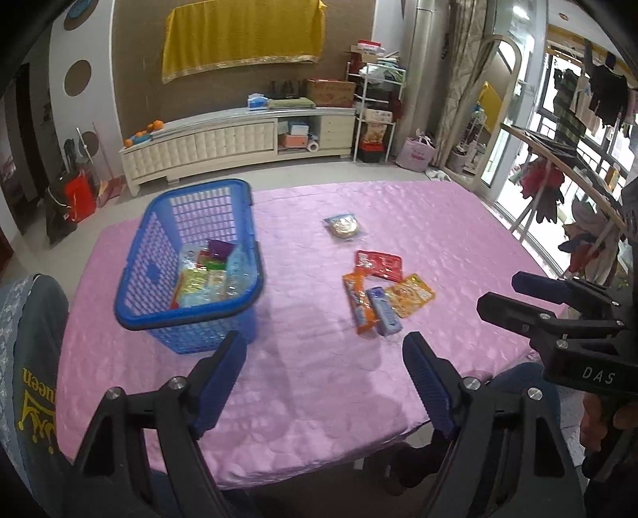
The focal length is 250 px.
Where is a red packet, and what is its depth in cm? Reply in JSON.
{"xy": [379, 263], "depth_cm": 43.2}
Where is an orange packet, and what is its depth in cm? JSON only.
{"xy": [357, 299], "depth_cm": 36.6}
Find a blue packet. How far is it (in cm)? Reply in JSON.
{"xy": [384, 311], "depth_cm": 34.8}
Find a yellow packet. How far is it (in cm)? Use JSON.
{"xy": [411, 294], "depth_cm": 39.1}
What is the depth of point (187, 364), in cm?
27.7
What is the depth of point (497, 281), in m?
0.431
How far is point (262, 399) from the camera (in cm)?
26.3
